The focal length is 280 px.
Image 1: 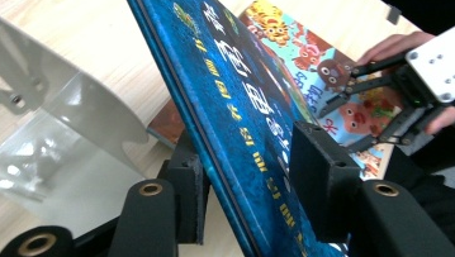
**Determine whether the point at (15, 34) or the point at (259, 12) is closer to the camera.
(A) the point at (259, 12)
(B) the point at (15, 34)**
(B)

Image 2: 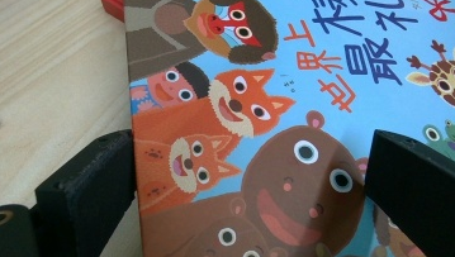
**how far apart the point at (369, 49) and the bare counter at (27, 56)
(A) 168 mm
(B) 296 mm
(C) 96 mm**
(A)

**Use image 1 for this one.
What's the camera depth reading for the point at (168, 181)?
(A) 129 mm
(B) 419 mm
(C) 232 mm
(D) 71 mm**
(D)

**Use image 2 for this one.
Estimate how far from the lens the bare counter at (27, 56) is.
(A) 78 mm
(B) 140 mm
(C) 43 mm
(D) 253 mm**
(B)

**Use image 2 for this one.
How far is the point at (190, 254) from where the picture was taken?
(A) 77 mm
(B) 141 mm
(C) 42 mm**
(A)

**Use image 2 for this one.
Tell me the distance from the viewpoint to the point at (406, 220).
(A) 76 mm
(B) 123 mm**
(A)

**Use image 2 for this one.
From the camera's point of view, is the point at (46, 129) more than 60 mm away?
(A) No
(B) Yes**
(B)

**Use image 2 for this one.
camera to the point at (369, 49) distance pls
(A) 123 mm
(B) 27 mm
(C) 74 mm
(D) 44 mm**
(A)

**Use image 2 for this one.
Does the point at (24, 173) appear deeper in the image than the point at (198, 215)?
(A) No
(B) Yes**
(B)

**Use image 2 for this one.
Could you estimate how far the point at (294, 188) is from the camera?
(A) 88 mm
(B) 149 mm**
(A)

